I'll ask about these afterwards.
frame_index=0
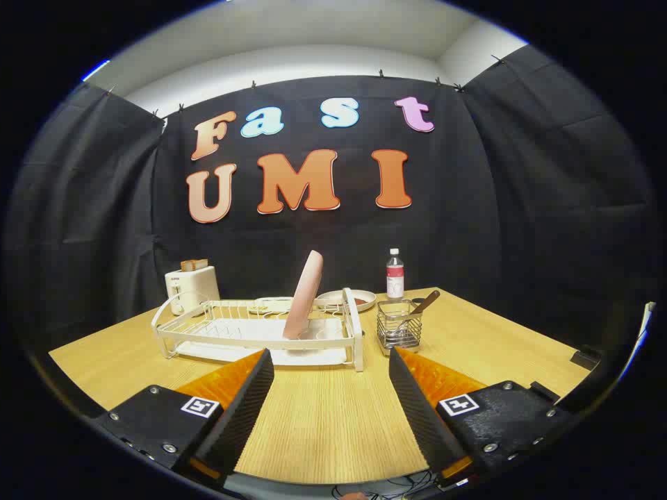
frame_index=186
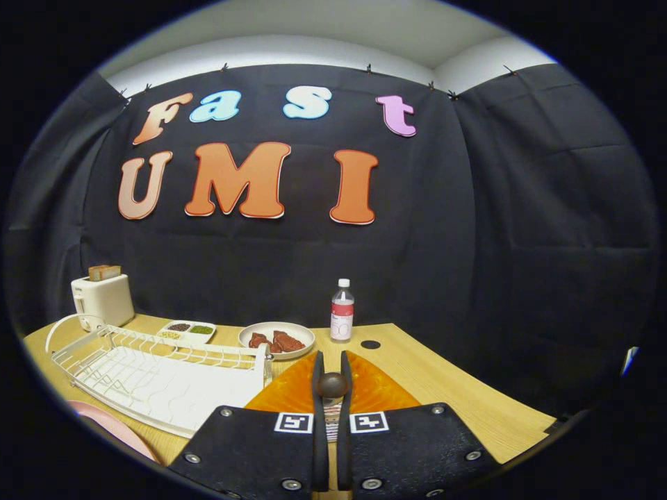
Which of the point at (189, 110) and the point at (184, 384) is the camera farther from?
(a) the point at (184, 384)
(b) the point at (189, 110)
(b) the point at (189, 110)

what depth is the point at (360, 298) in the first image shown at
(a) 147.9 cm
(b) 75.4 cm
(b) 75.4 cm

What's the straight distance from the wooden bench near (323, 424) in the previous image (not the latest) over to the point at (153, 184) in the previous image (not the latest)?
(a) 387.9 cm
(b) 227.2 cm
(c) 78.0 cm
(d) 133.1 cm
(d) 133.1 cm

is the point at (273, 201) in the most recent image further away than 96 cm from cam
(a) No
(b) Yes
(a) No

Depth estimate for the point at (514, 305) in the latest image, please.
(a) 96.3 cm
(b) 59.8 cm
(b) 59.8 cm

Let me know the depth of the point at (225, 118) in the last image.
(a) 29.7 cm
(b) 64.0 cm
(b) 64.0 cm

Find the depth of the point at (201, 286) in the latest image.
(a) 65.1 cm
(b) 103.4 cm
(a) 65.1 cm

